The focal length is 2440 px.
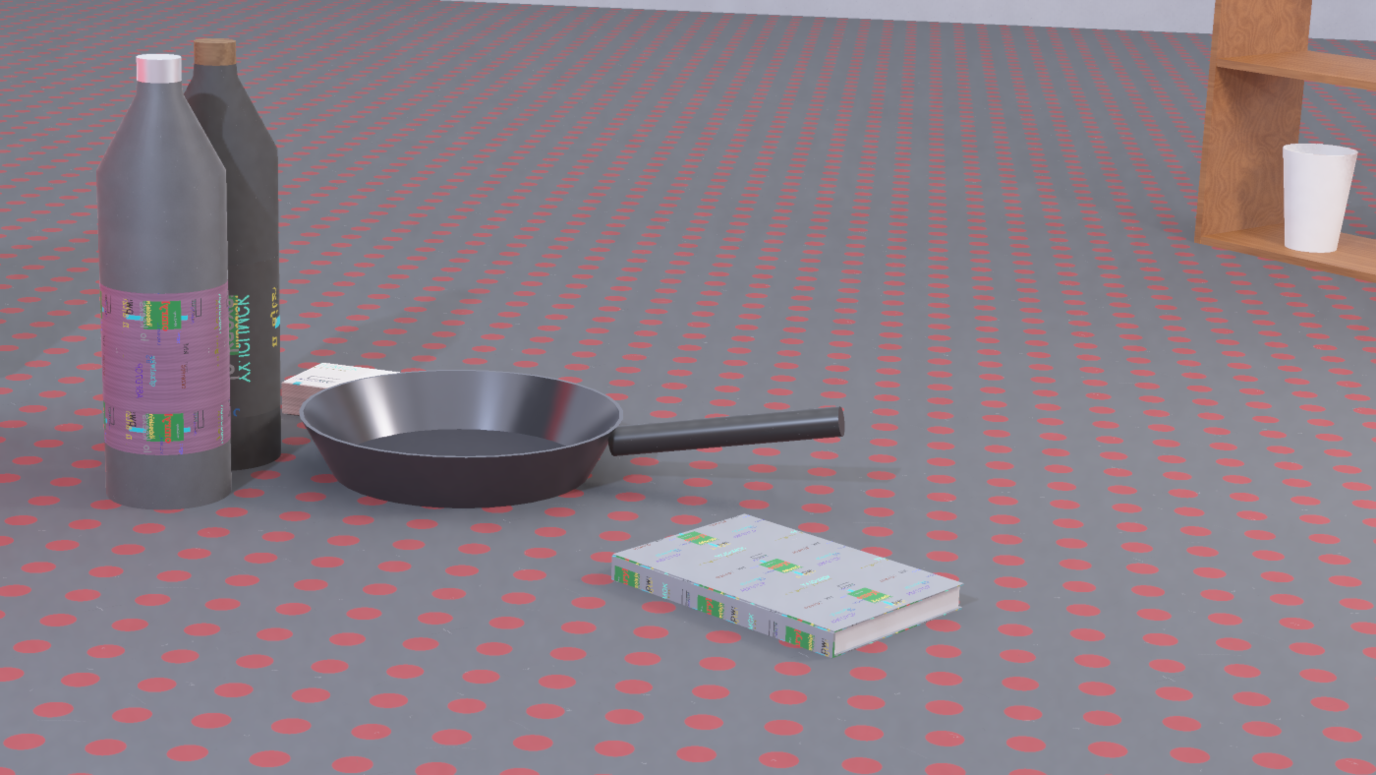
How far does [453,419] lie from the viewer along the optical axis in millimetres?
1911

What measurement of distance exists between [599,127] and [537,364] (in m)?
1.318

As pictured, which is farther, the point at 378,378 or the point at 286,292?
the point at 286,292

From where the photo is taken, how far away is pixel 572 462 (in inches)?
68.77

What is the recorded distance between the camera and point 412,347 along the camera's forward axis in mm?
2170

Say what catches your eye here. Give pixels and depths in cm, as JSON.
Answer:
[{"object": "book", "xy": [787, 584], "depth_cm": 154.6}, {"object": "bottle", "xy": [164, 301], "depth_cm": 166.7}]

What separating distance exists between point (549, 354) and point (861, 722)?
843 millimetres

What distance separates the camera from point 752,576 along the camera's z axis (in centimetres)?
155.9

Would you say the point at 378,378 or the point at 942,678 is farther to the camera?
the point at 378,378

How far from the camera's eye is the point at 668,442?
1.766m

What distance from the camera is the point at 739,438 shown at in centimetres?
175.3

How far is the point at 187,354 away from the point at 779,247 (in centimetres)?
107.0

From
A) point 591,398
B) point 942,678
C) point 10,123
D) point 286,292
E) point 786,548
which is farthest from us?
point 10,123

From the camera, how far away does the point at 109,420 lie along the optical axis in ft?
5.595

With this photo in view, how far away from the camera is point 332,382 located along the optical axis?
1.947 metres

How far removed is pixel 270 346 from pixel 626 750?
0.590m

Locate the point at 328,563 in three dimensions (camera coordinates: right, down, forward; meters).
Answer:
(-0.237, 0.116, 1.609)

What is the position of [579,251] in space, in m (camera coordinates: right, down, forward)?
(-0.116, -0.145, 2.592)
